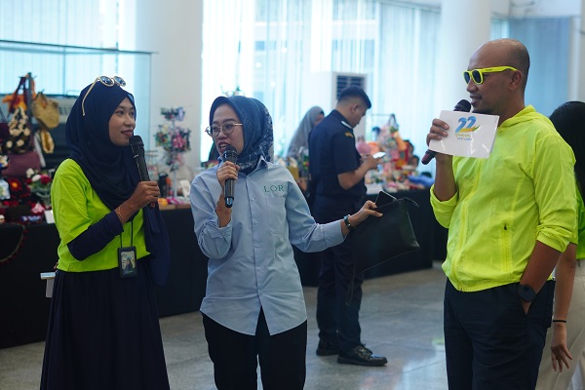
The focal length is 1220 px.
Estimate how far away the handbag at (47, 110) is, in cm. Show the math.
Edges: (46, 95), (46, 128)
True size ~ 22.8 cm
Apparent size = 128 - 95 = 33 px
Depth = focal length * true size / apparent size = 1220 * 22.8 / 33 = 842.9 cm
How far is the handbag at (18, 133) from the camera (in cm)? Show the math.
Edges: (17, 107), (20, 153)
True size ~ 31.6 cm
Apparent size = sqrt((20 - 17)**2 + (153 - 107)**2) = 46 px
Depth = focal length * true size / apparent size = 1220 * 31.6 / 46 = 838.1 cm
